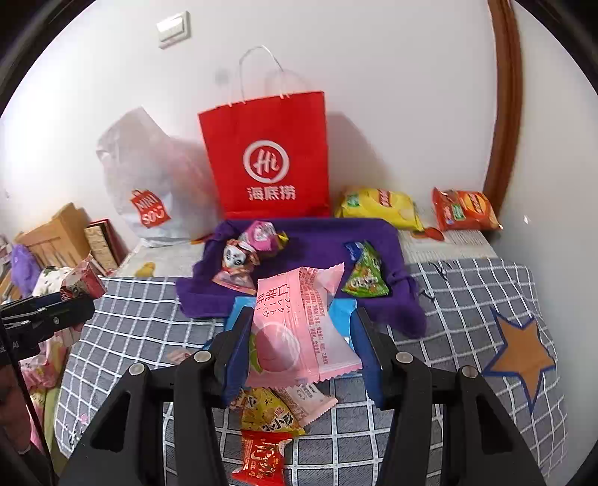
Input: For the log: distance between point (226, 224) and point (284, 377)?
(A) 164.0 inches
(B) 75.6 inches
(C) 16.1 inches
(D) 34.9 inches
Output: (C)
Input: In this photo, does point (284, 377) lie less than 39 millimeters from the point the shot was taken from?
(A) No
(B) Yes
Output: (A)
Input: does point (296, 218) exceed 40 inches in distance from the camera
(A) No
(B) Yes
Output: (A)
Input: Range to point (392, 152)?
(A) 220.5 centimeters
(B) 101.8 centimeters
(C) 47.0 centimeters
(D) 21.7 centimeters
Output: (C)
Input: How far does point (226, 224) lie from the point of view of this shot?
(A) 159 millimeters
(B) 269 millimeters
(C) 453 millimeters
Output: (C)
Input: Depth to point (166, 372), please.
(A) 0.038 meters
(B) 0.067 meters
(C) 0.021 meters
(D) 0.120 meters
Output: (B)
